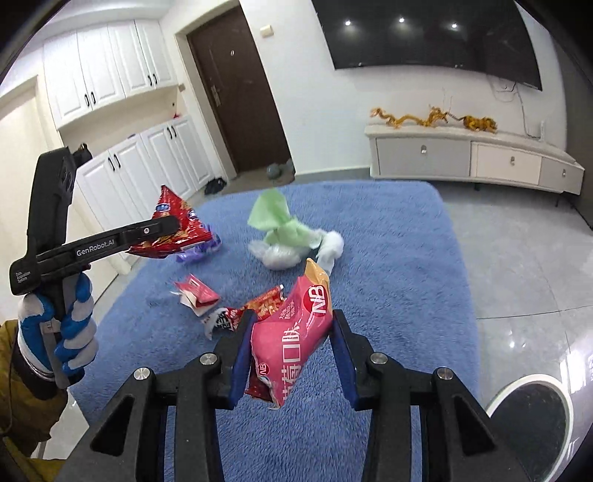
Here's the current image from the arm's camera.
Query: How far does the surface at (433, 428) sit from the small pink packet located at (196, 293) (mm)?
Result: 286mm
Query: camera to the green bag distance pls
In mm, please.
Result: 277mm
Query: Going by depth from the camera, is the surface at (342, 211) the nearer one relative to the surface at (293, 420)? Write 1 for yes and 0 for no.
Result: 0
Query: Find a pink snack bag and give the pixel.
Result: (292, 333)
